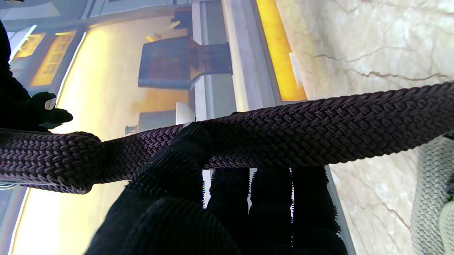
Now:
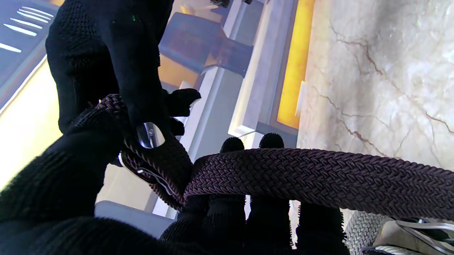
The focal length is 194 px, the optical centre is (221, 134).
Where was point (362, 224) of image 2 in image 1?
[432, 162]
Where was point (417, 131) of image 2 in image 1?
[444, 35]
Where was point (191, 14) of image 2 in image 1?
[159, 39]
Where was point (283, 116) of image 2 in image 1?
[287, 93]
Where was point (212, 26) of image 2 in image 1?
[181, 41]
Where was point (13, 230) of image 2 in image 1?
on the gripper
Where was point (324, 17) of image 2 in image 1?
out of view
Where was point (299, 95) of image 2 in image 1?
[293, 67]
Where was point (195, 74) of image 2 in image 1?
[185, 91]
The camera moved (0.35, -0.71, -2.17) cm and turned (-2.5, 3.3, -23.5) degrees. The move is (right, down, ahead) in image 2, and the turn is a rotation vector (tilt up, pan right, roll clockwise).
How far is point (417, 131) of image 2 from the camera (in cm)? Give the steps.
Same point in image 1: (444, 35)
Lens distortion: too large to triangulate
Depth by eye ≈ 19.1 cm
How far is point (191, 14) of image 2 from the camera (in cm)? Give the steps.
Same point in image 1: (159, 39)
Lens distortion: small
Without the rotation = (159, 39) rotated by (2.5, -3.3, 23.5) degrees = (192, 7)
Parallax in y = 7 - 14 = -7 px, too small to triangulate
Depth by eye ≈ 57.8 cm
